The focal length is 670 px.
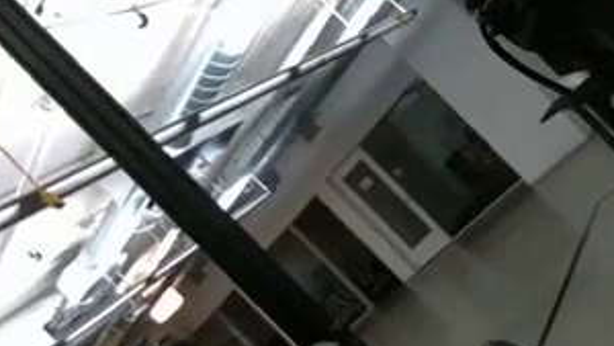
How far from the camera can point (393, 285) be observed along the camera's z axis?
18.156 feet

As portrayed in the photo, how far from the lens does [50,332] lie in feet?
16.90

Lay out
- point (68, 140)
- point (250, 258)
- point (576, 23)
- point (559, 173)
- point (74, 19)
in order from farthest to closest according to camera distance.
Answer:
point (559, 173), point (68, 140), point (74, 19), point (250, 258), point (576, 23)

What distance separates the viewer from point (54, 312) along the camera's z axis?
16.798 feet

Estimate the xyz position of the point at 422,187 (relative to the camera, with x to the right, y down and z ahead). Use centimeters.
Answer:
(96.5, 12.5, 546.4)

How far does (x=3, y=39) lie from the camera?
2.119ft

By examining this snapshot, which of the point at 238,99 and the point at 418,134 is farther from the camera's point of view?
the point at 418,134

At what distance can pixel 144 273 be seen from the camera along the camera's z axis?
5.33 m

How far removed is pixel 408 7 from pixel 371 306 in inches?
99.08

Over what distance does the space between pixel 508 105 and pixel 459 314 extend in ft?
5.82

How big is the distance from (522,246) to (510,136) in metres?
0.96

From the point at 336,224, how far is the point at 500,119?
1.60 m

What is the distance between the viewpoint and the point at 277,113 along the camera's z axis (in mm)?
5645

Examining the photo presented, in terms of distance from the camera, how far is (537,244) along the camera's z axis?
16.148ft

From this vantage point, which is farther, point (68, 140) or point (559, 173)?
point (559, 173)

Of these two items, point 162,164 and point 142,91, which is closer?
point 162,164

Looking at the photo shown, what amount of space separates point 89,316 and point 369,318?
2.31 meters

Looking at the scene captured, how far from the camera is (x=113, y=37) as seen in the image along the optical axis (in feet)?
13.66

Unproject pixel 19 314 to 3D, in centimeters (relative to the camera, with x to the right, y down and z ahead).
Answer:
(-220.9, 109.2, 509.4)

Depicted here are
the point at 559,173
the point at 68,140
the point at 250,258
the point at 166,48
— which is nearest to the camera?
the point at 250,258

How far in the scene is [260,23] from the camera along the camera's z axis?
481.9 centimetres

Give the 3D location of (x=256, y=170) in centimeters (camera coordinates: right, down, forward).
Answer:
(-41.7, -0.5, 569.6)

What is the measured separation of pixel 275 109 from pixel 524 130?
6.789 ft
